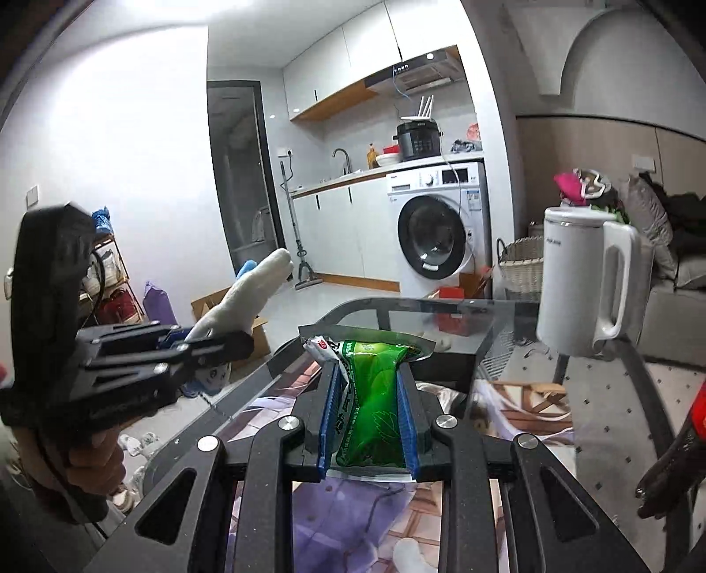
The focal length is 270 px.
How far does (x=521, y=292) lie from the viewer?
101.0 cm

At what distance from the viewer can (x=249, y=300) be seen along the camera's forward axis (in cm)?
15.6

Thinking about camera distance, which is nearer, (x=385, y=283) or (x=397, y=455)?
(x=397, y=455)

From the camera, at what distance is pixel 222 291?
1.402 metres

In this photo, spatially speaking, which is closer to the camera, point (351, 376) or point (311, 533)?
point (351, 376)

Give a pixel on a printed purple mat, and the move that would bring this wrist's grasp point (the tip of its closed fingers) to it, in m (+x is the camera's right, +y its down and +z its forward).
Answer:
(353, 506), offset (-0.013, 0.155, 0.076)

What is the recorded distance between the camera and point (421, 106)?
4.416 feet

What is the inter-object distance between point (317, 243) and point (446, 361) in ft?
7.175

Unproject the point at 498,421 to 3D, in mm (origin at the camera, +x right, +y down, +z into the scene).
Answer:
(157, 136, 270)

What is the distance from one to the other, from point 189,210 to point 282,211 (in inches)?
45.43

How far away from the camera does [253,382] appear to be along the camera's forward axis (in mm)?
435

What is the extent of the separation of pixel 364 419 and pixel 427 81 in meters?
2.241

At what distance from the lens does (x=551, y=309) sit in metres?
0.363

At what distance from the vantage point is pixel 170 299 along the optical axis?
1235mm

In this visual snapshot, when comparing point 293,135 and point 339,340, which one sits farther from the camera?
point 293,135

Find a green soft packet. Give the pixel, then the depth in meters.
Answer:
(373, 396), 0.107 meters

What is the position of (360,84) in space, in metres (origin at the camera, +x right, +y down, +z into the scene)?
(-0.042, -1.719, 1.580)

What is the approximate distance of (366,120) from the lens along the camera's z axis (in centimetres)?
203.4

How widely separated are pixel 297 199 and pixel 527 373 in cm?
240.2
